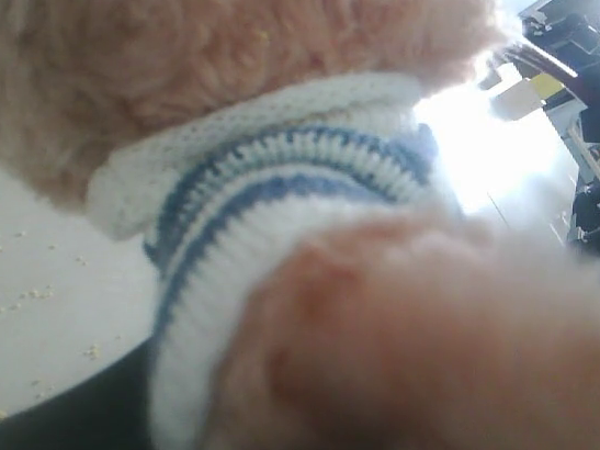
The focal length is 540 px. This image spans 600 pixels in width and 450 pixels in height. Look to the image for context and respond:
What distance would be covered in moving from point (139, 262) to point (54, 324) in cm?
5.7

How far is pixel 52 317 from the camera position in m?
0.24

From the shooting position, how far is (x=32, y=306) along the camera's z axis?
0.781ft

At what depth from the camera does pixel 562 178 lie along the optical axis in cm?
148.1

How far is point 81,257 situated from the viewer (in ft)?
0.87

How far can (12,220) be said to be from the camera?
24.9 cm

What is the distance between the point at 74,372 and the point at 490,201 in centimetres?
73.3

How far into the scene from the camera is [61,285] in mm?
252

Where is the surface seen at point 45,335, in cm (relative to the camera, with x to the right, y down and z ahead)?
(-10.7, 4.6, 23.7)

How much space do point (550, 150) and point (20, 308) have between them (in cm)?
159.5

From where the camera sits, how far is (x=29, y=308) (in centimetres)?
23.7

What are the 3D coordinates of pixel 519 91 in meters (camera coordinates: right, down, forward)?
(0.575, -0.349, 1.386)

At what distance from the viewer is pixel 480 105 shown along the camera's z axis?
3.774 feet

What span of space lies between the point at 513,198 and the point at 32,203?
2.857 feet

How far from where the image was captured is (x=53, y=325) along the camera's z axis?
0.791ft

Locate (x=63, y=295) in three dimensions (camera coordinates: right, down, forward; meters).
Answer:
(-0.106, 0.031, 0.250)
